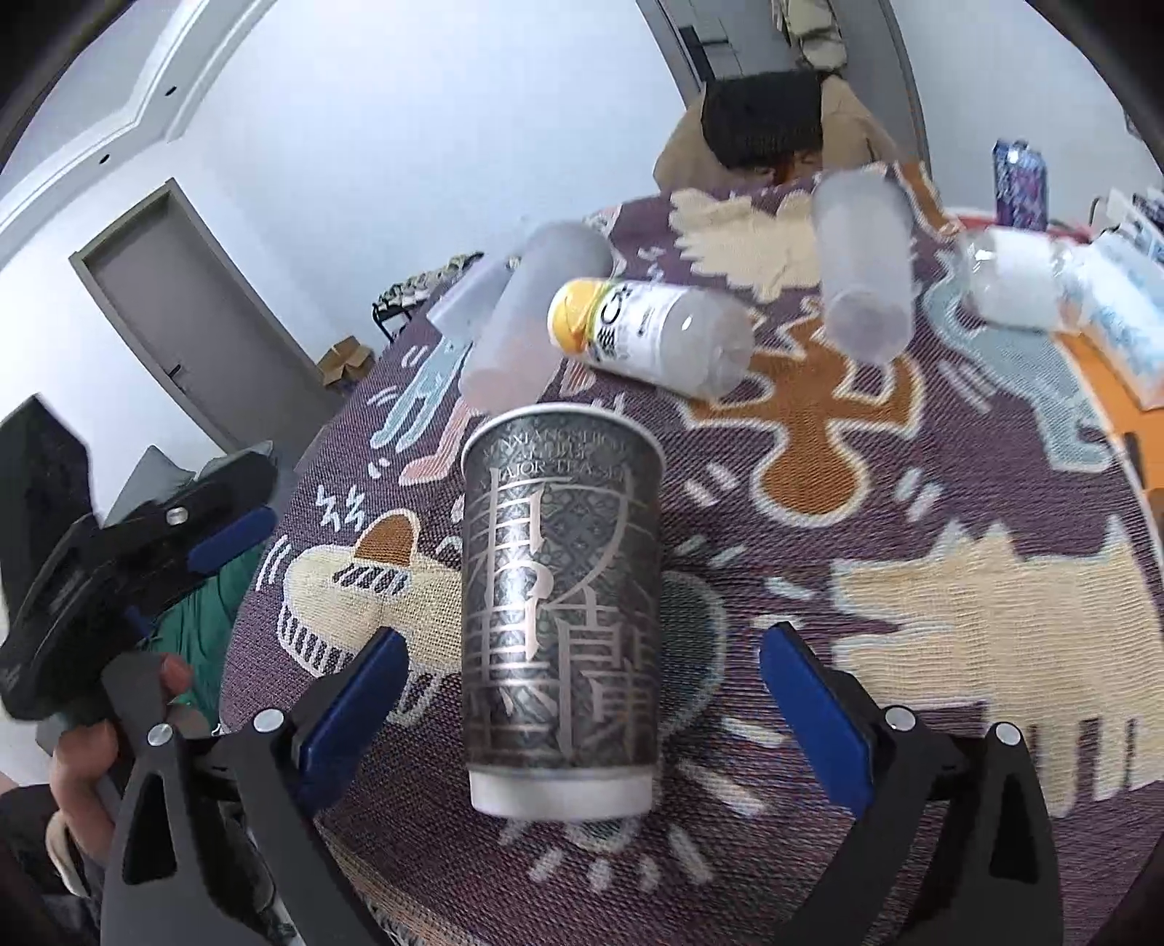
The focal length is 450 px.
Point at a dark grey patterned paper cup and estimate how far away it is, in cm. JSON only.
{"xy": [559, 530], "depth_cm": 14.0}
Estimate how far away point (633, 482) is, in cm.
15.3
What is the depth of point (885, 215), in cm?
20.7
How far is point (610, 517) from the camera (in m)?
0.144
